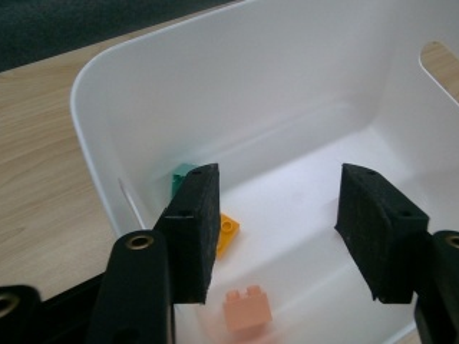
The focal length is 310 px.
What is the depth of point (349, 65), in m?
0.291
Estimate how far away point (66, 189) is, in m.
0.277
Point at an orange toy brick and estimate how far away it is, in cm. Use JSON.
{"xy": [245, 307], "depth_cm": 21.8}
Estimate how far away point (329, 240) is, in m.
0.275
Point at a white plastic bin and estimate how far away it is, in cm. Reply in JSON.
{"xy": [280, 89], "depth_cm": 27.6}
